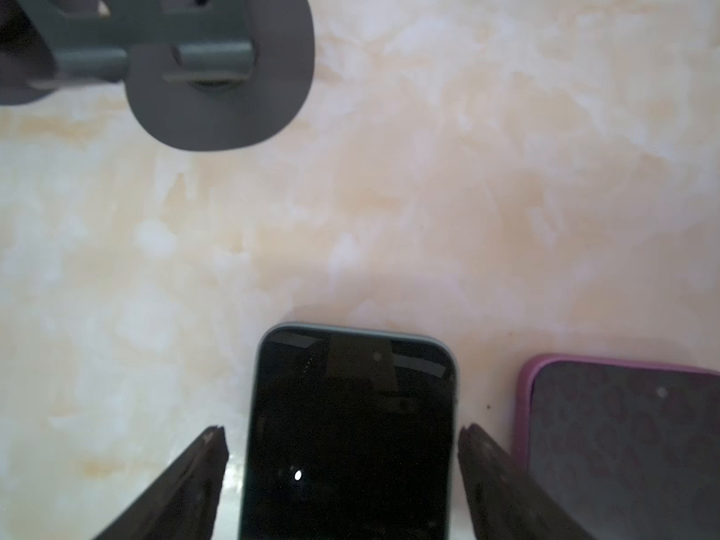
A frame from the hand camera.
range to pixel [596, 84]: 12.7 cm.
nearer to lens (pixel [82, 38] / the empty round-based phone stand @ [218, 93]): Pixel [82, 38].
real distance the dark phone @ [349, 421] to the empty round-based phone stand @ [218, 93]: 13.2 cm.
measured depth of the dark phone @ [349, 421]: 10.5 cm.
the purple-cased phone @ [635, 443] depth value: 10.5 cm.
